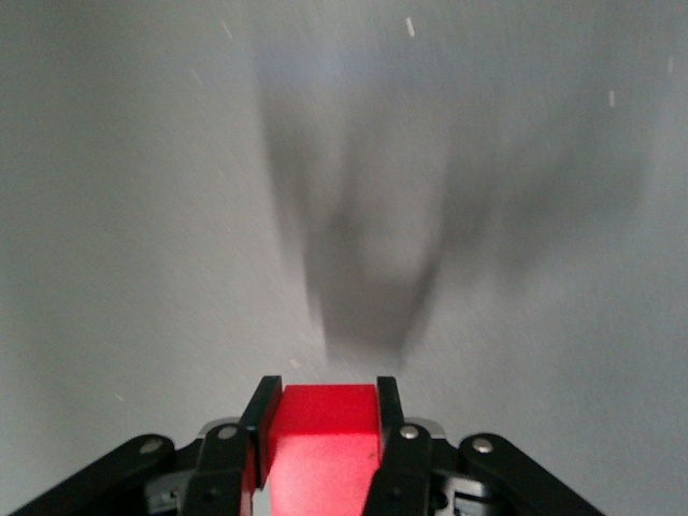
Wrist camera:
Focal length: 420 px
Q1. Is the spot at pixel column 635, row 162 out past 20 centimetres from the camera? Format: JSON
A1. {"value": false}

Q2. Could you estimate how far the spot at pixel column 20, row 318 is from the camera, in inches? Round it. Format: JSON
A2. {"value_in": 8}

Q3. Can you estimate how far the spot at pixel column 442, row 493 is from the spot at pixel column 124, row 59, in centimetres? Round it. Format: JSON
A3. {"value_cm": 18}

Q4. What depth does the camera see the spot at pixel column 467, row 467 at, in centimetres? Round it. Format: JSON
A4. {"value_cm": 10}

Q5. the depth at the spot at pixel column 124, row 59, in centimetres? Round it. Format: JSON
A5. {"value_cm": 16}

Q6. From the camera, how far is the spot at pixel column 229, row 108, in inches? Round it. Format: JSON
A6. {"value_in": 6}

